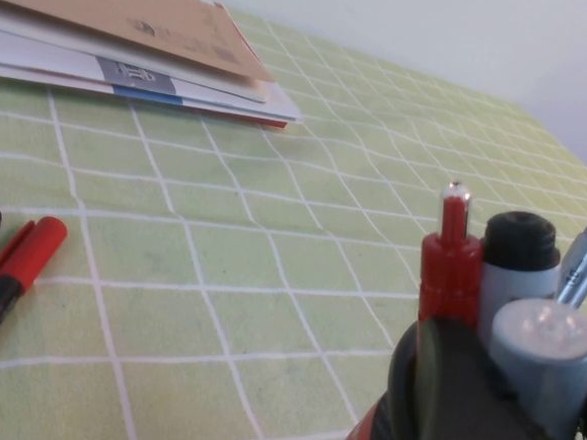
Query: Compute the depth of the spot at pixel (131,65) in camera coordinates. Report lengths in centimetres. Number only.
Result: 36.5
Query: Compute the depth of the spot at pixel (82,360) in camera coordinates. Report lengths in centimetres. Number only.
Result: 21.6
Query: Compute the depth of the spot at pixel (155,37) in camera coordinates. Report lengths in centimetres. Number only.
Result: 38.2
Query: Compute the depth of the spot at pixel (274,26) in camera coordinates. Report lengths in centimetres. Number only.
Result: 63.6
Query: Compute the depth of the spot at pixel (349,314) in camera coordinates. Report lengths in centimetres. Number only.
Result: 30.7
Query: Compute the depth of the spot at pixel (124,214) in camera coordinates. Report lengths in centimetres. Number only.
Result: 28.9
